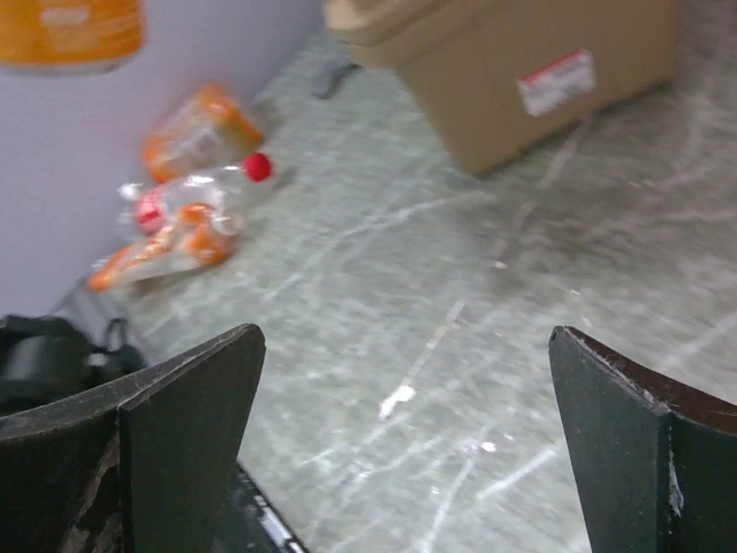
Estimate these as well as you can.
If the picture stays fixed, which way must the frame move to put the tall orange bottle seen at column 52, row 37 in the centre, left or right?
Left
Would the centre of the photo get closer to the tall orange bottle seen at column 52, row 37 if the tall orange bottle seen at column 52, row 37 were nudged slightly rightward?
Yes
